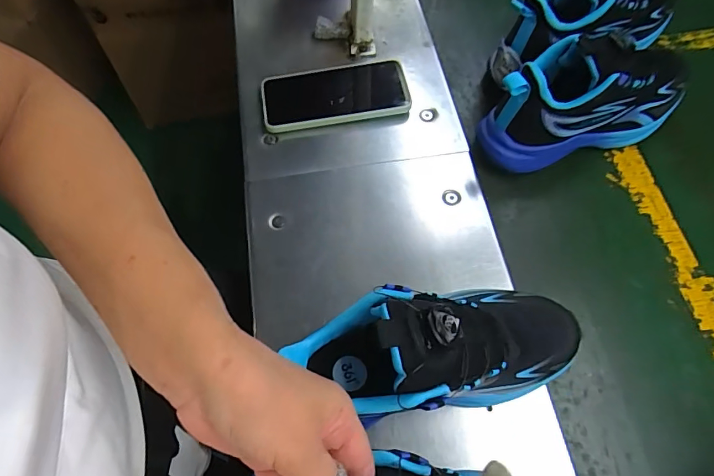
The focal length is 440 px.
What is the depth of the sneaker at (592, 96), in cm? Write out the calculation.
Edge pixels: (476, 129), (685, 74)
True size across the line of sight ≈ 21.0 cm
Apparent size = √((685 − 476)² + (129 − 74)²) = 216 px
Depth = focal length × true size / apparent size = 440 × 21.0 / 216 = 42.8 cm
